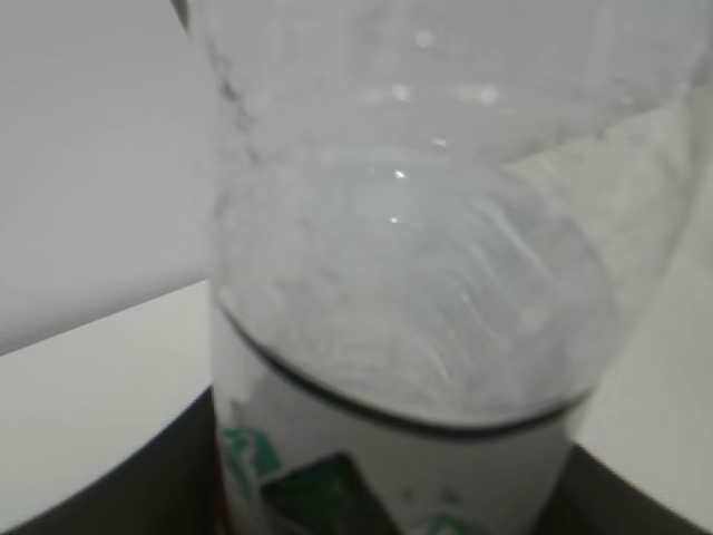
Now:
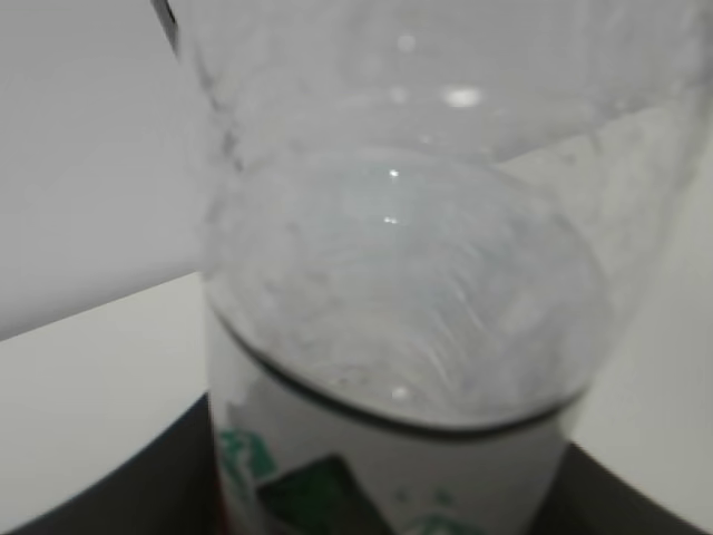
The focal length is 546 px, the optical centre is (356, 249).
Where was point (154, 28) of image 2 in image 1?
[173, 45]
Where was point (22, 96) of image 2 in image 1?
[49, 113]
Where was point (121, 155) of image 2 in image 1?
[143, 166]
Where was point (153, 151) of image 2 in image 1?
[173, 161]
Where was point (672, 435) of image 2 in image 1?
[674, 433]
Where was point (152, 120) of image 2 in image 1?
[172, 133]
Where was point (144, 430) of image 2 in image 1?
hidden
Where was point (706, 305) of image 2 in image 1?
[710, 307]
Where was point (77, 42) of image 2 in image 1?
[100, 61]
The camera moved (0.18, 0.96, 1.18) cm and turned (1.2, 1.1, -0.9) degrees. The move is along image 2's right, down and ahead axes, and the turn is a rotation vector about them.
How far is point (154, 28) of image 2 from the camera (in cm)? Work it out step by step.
Same point in image 1: (173, 45)
Lens distortion: small
Corrected for the turn = (173, 45) rotated by (-1.2, -1.1, 0.9) degrees = (166, 54)
Shift in y = 54 − 28 = 26 px
Pixels from centre = 54 − 249 = -195 px
Depth = (focal length × move down − pixels from centre × move ahead) ÷ shift = (546 × 0.96 − (-195) × 1.18) ÷ 26 = (524.16 − (-230.1)) ÷ 26 = 754.26 ÷ 26 = 29.0 cm
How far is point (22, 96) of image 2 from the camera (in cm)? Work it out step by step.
Same point in image 1: (49, 113)
Lens distortion: small
Corrected for the turn = (49, 113) rotated by (-1.2, -1.1, 0.9) degrees = (39, 119)
Shift in y = 119 − 96 = 23 px
Pixels from centre = 119 − 249 = -130 px
Depth = (focal length × move down − pixels from centre × move ahead) ÷ shift = (546 × 0.96 − (-130) × 1.18) ÷ 23 = (524.16 − (-153.4)) ÷ 23 = 677.56 ÷ 23 = 29.5 cm
